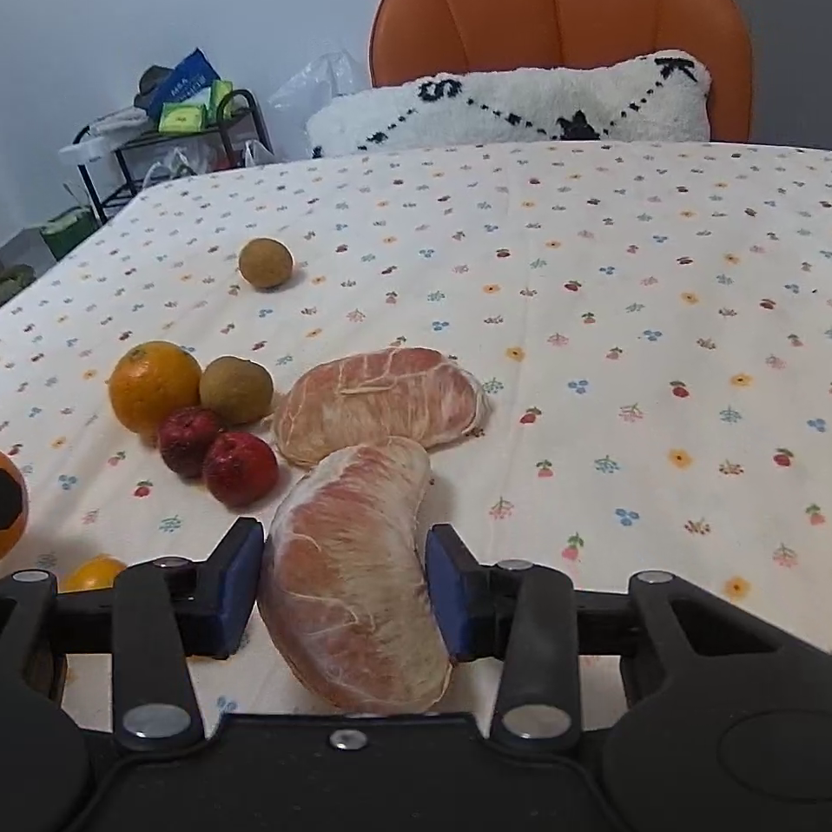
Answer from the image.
- Hey, how wide's the red fruit @ (241, 466), in centimetres? Digits only.
= 2.5
- Distance of the red fruit @ (241, 466) from the lens, in centimetres? Digits only.
= 20.8
- From this vantage point, how far off is the peeled pomelo segment @ (395, 392), in centimetres? Digits only.
= 21.7
